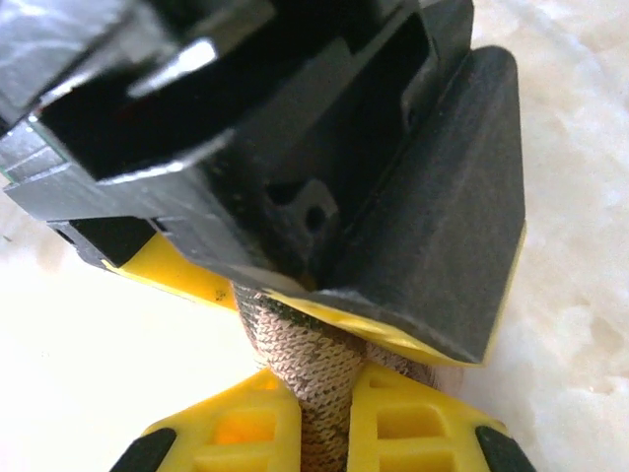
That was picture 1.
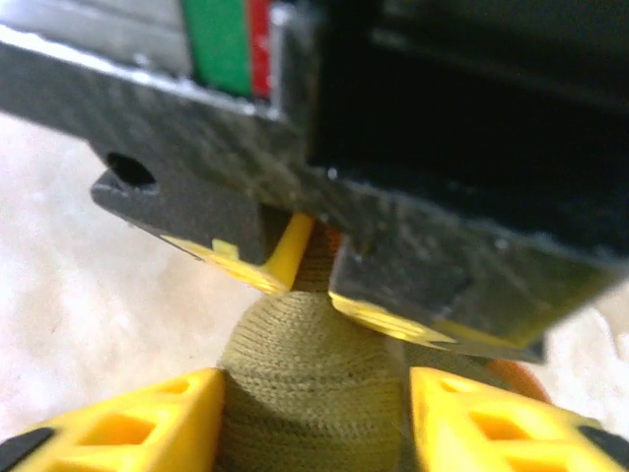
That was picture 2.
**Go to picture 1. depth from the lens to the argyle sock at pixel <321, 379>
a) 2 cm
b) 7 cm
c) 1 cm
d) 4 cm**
b) 7 cm

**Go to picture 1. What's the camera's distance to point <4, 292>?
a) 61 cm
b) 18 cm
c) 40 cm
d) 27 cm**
b) 18 cm

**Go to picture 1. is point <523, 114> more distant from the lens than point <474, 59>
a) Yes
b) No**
a) Yes

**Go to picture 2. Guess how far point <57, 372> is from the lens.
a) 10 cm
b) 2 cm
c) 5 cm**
a) 10 cm

